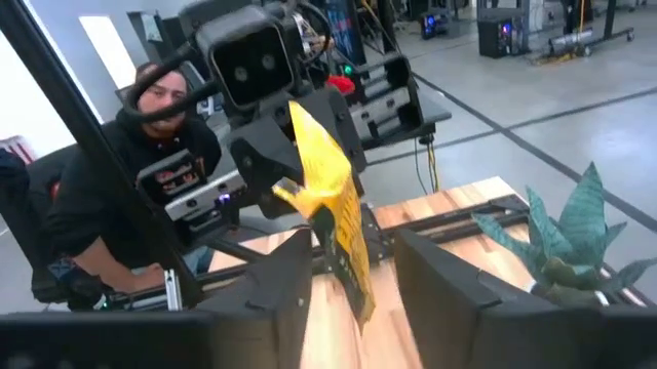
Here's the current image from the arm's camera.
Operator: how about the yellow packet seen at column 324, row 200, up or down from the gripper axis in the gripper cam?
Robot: up
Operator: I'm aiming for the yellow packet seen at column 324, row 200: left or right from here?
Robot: left
